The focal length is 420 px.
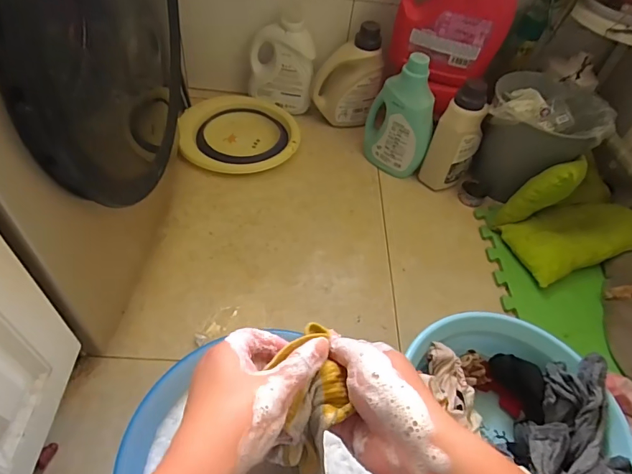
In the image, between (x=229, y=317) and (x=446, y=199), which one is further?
(x=446, y=199)

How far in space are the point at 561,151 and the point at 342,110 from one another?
1.822 feet

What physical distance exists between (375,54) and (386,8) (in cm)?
12.5

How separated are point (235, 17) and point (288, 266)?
0.78 meters

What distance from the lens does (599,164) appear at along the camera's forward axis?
1.15 m

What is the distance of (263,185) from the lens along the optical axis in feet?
3.46

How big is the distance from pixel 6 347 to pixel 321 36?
0.99m

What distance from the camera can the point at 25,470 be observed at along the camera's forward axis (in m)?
0.50

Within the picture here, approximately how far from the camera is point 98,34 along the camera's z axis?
2.368 feet

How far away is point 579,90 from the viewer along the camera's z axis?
1.02 m

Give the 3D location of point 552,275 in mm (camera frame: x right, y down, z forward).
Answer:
(520, 84, 933)

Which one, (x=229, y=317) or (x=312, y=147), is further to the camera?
(x=312, y=147)

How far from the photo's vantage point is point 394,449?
251 mm

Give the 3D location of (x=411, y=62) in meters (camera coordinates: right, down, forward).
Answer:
(0.210, -0.385, 0.938)

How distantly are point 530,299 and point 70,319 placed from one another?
0.86m

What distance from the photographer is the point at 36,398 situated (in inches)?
20.66

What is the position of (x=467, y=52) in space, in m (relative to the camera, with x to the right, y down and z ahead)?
(0.351, -0.428, 0.987)

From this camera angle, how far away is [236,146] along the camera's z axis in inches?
44.24

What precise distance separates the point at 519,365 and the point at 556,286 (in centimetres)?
31.7

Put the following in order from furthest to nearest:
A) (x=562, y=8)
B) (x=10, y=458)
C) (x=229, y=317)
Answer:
(x=562, y=8), (x=229, y=317), (x=10, y=458)

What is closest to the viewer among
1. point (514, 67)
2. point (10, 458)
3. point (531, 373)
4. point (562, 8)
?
point (10, 458)

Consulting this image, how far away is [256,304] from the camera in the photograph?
826 mm

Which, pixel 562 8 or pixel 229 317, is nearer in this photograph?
pixel 229 317
